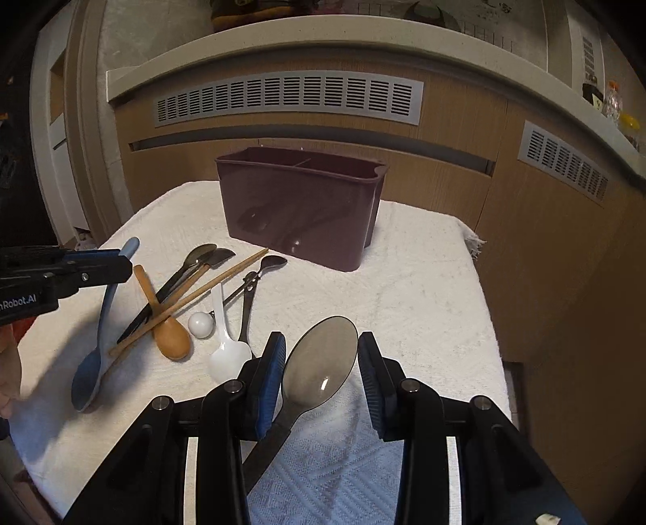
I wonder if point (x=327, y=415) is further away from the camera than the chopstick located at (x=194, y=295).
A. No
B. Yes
A. No
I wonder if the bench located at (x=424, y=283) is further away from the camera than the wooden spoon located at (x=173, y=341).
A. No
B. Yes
B. Yes
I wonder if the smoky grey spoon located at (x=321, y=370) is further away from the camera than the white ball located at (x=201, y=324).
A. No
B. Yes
A. No
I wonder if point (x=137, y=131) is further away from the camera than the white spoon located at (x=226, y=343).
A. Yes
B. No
A. Yes
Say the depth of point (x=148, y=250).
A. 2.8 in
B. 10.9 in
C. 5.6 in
B. 10.9 in
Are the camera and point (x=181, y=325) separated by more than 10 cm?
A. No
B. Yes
B. Yes
